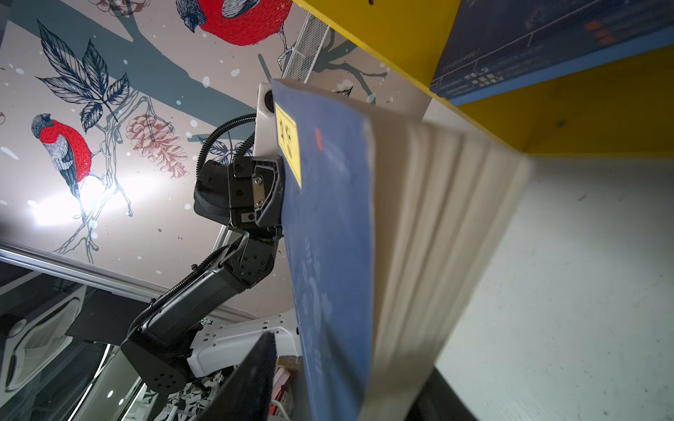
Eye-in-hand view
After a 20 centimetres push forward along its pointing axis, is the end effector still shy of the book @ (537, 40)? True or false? false
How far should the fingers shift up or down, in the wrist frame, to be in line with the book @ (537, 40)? up by 11.0 centimetres
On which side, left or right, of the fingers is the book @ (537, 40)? right
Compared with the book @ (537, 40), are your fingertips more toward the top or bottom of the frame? bottom
